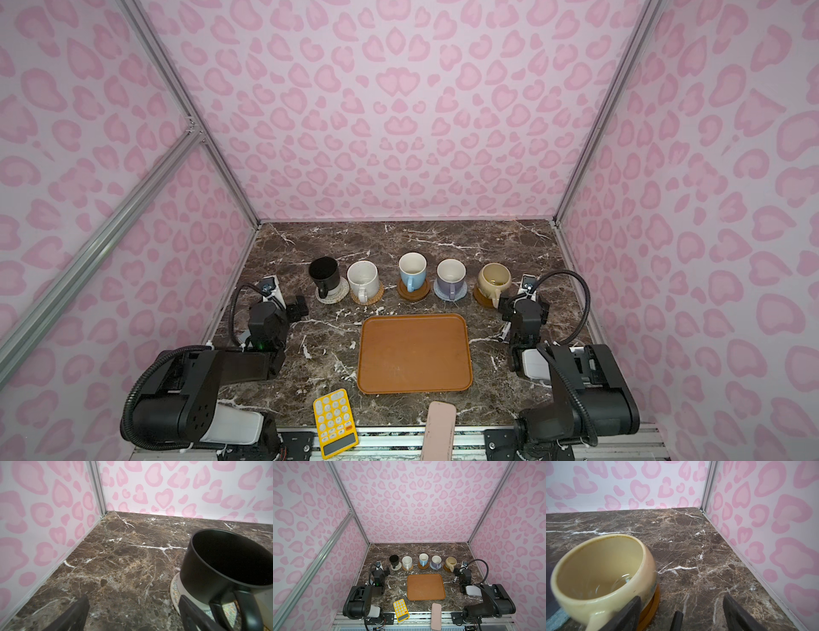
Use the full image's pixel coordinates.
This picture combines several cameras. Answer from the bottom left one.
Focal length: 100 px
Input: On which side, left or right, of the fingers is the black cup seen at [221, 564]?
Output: Right
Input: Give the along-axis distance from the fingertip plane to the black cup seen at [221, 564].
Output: 6.7 cm
